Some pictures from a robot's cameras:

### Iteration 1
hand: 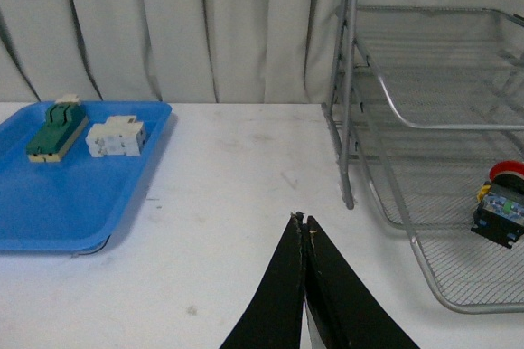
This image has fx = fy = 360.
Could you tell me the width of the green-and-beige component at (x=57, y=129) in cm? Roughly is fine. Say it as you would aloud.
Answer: Six centimetres.

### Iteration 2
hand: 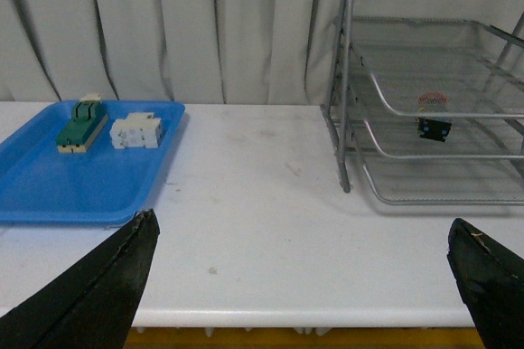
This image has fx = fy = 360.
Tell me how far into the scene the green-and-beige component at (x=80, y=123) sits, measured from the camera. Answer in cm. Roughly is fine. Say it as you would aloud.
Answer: Sixty-four centimetres.
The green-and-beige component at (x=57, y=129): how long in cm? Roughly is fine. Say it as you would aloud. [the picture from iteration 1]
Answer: Thirteen centimetres.
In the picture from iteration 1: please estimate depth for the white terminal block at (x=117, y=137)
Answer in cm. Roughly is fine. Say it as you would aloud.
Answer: Fifty-five centimetres.
